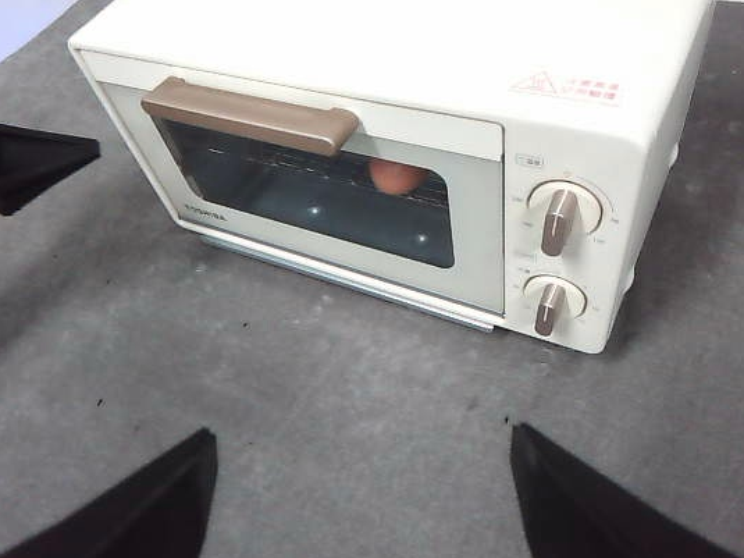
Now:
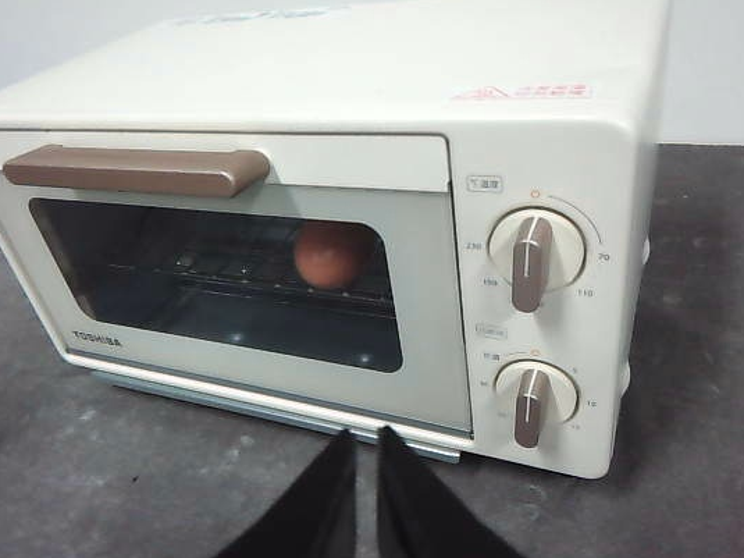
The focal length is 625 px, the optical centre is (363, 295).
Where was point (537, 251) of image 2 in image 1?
[563, 220]
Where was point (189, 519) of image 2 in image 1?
[290, 359]
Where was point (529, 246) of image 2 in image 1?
[557, 218]
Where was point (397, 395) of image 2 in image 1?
[448, 283]
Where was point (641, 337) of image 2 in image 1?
[659, 225]
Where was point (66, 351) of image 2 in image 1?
[178, 218]
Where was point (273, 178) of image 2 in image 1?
[361, 130]
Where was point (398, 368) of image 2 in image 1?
[450, 266]
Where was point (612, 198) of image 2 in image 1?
[624, 185]
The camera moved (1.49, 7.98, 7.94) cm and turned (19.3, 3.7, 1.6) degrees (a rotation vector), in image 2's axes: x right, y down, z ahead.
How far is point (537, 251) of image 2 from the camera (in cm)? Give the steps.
Match in image 1: (563, 220)
Lens distortion: small
With the camera's turn undone = (563, 220) rotated by (-19.3, -3.7, -1.6) degrees = (523, 427)
Parallax in y = 427 - 251 = 176 px
Pixels from centre = 427 - 295 = 132 px
Depth = (focal length × move down - pixels from centre × move ahead) / parallax = (625 × 7.98 - 132 × 7.94) / 176 = (4987.5 - 1048.08) / 176 = 3939.42 / 176 = 22.4 cm
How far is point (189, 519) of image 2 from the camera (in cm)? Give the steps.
Match in image 1: (290, 359)
Lens distortion: small
With the camera's turn undone = (290, 359) rotated by (-19.3, -3.7, -1.6) degrees = (244, 593)
Parallax in y = 593 - 519 = 74 px
Pixels from centre = 593 - 295 = 298 px
Depth = (focal length × move down - pixels from centre × move ahead) / parallax = (625 × 7.98 - 298 × 7.94) / 74 = (4987.5 - 2366.12) / 74 = 2621.38 / 74 = 35.4 cm
